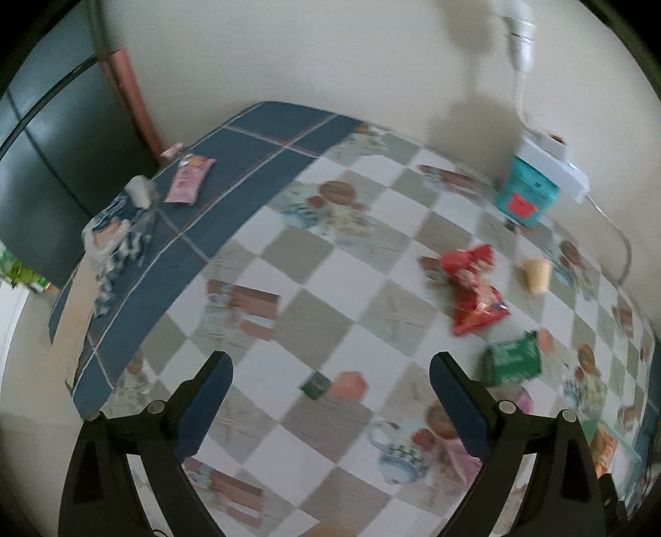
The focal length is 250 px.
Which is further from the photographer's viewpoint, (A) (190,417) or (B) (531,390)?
(B) (531,390)

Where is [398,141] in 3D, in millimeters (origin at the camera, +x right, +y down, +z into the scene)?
(117, -243, 371)

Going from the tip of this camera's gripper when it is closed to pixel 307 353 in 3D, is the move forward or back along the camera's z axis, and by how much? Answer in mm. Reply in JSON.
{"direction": "forward", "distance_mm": 104}

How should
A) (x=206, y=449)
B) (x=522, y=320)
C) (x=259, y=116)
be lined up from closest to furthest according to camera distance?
(x=206, y=449) → (x=522, y=320) → (x=259, y=116)

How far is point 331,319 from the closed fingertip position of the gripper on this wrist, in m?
0.118

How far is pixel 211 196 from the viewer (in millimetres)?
335

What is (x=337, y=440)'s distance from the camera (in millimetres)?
198

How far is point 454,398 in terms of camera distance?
0.273ft

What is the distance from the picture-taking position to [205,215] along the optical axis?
31.8 cm

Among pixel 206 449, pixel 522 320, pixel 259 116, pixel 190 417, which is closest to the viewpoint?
pixel 190 417

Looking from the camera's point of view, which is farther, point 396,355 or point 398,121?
point 398,121

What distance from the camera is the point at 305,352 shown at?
23.5 centimetres

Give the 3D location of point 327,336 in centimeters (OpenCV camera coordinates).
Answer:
(-0.2, 5.1, 24.2)

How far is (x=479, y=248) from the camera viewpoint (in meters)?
0.241

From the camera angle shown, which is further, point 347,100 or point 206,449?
point 347,100

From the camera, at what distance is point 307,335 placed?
0.243m

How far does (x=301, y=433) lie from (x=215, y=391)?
0.483 feet

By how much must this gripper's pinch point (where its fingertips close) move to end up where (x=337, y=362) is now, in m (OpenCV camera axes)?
(0.008, 0.039, 0.100)

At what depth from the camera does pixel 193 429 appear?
0.221 feet

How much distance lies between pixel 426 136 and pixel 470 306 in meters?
0.312

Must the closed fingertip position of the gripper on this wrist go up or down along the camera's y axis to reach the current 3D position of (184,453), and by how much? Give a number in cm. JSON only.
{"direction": "down", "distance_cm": 1.9}

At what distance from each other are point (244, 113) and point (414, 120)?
36.9cm

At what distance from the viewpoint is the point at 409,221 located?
299 millimetres

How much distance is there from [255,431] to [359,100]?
0.522 meters

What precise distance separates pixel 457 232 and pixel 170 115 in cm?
117.8

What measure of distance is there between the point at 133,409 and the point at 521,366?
428mm

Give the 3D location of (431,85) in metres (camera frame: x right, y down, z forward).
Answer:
(0.158, -0.307, 0.279)
